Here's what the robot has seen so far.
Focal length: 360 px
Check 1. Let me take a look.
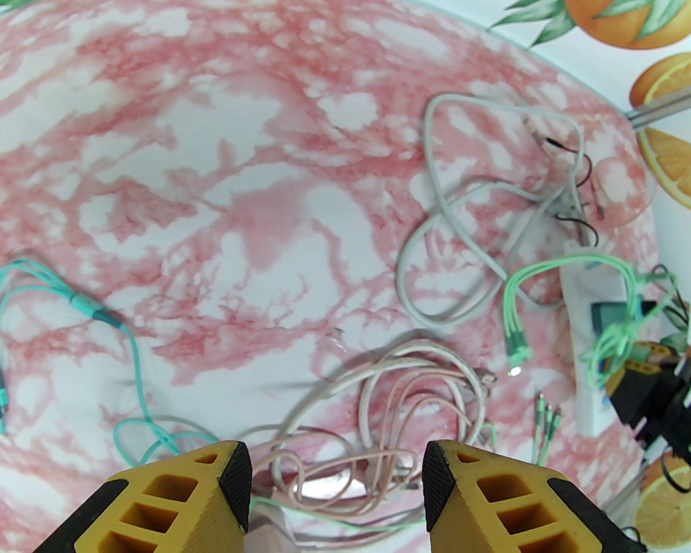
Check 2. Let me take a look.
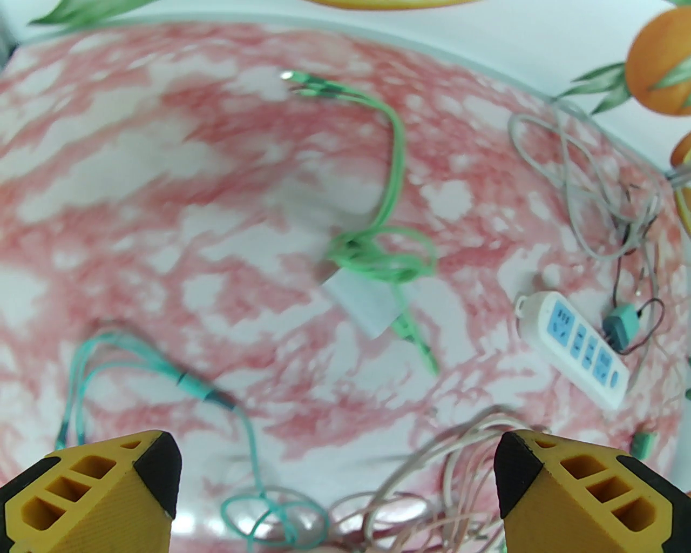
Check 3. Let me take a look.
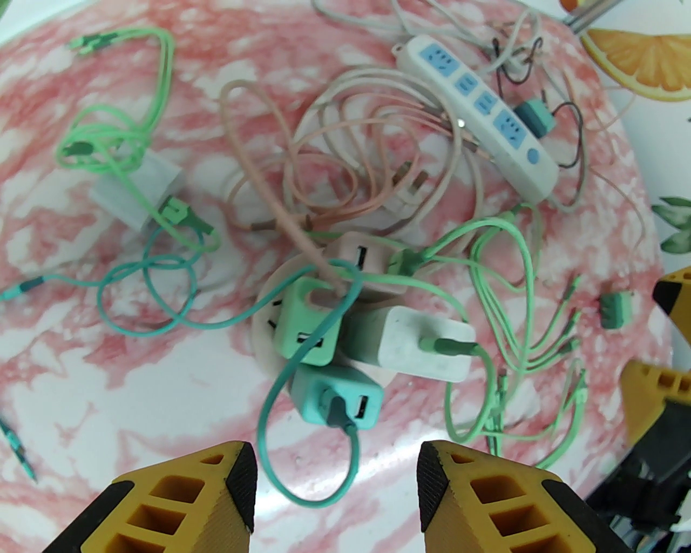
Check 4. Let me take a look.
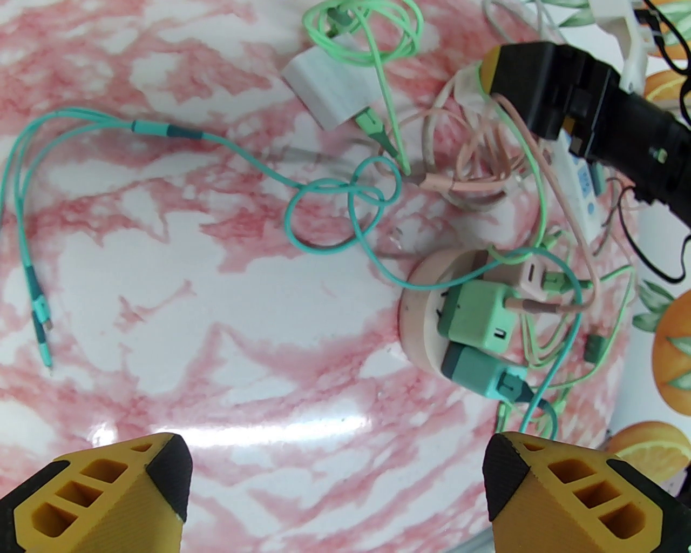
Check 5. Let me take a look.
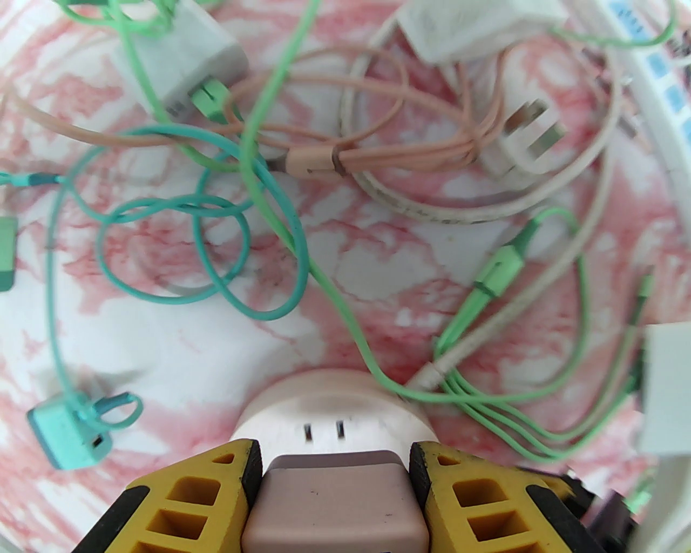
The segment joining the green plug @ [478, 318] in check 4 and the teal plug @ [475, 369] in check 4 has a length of 35 mm.
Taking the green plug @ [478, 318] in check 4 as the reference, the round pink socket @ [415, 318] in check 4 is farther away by 33 mm.
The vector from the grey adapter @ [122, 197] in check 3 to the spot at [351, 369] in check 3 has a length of 173 mm.
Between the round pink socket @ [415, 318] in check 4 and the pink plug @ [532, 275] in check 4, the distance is 84 mm.
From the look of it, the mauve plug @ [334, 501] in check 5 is 64 mm from the camera.
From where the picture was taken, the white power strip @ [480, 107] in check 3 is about 276 mm away.
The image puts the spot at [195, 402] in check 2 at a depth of 228 mm.
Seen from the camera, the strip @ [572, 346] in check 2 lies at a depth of 278 mm.
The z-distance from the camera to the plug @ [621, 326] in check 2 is 307 mm.
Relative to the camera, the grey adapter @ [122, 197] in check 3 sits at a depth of 195 mm.
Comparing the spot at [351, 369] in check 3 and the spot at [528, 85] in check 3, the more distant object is the spot at [528, 85] in check 3.
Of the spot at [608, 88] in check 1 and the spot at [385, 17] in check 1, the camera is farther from the spot at [608, 88] in check 1.
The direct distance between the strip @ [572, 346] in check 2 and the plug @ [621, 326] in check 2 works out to 107 mm.
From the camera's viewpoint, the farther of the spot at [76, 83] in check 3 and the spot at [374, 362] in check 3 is the spot at [76, 83] in check 3.
